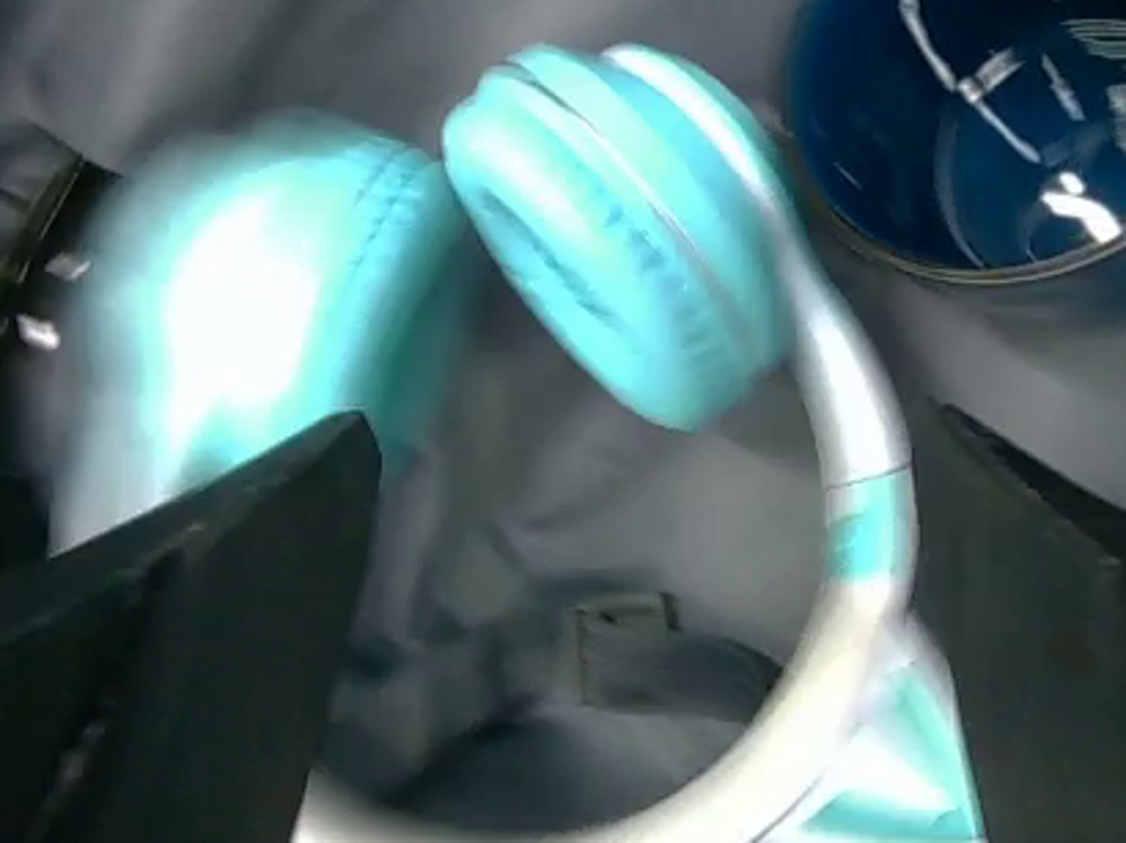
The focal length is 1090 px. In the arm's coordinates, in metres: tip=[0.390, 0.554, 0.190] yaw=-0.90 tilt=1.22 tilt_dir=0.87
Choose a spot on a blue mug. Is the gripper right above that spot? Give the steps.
Blue mug: at (1025, 97)
Going straight down, the gripper lands at: (869, 493)
Error right in the image ≈ 0.036 m
Error up in the image ≈ 0.090 m
Image right, in the arm's axes = (cos(yaw), sin(yaw)) = (cos(-0.90), sin(-0.90)) = (0.622, -0.783)
Image up, in the arm's axes = (-sin(yaw), cos(yaw)) = (0.783, 0.622)
Move = error right · image right + error up · image up = 0.036 · (0.622, -0.783) + 0.090 · (0.783, 0.622) = (0.093, 0.028) m
Goal = tip + move = (0.390, 0.554) + (0.093, 0.028) = (0.483, 0.582) m
Length of the move = √(0.093² + 0.028²) = 0.097 m
Lined up (within 0.02 m)? 0.097 ≥ 0.02, so no
